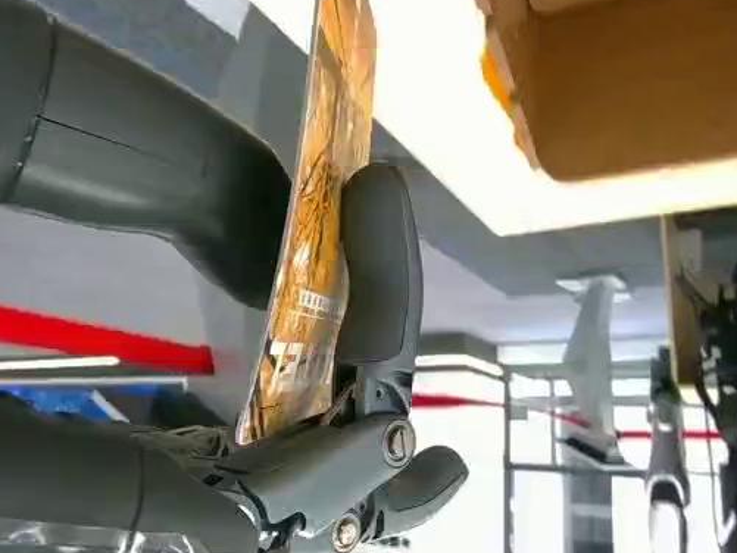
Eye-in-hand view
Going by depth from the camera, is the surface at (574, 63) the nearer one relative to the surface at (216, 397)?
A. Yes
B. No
A

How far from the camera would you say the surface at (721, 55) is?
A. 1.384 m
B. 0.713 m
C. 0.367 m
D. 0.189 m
D

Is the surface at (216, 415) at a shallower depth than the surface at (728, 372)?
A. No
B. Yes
B

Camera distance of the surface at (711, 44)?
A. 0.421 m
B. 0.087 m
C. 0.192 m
C

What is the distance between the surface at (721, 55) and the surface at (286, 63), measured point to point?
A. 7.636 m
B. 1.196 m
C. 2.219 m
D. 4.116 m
B

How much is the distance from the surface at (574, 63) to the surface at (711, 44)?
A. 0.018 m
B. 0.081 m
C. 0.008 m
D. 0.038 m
D

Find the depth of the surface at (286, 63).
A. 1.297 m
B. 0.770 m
A

